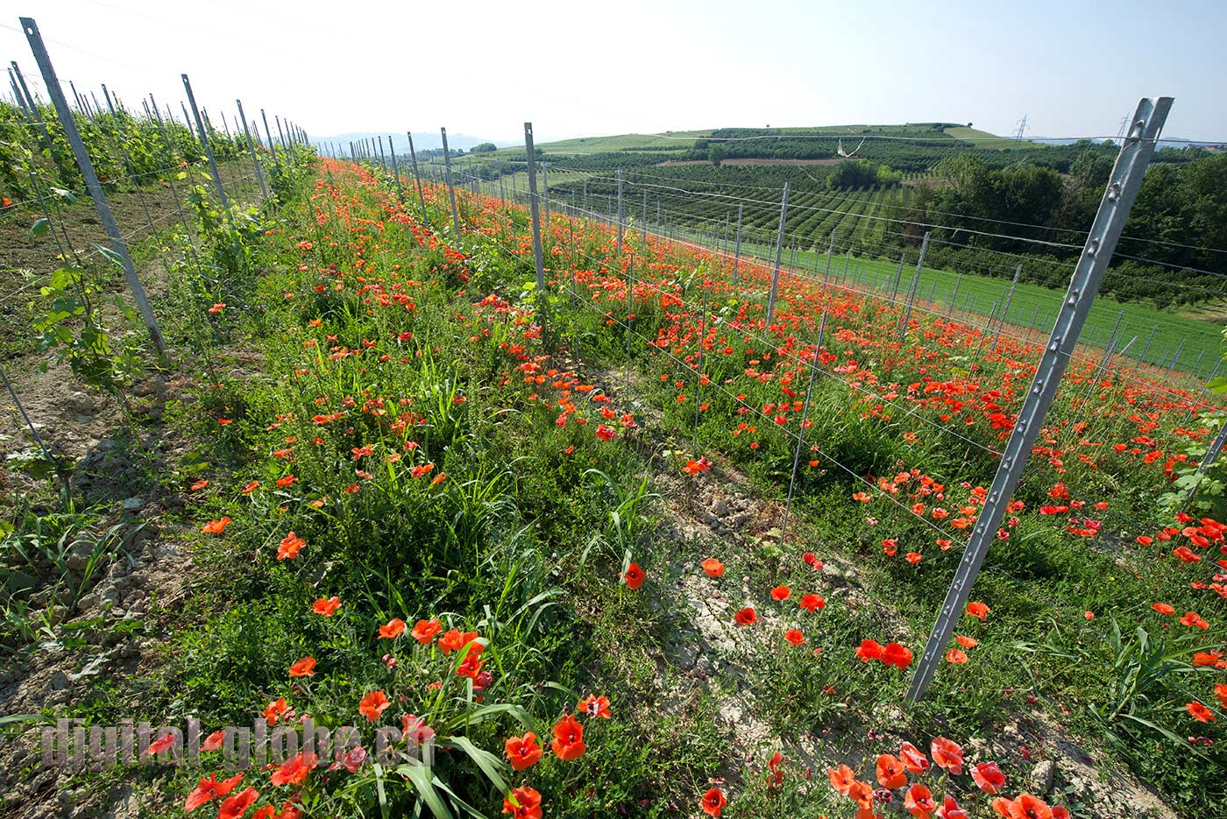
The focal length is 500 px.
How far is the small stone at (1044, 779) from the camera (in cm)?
185.1
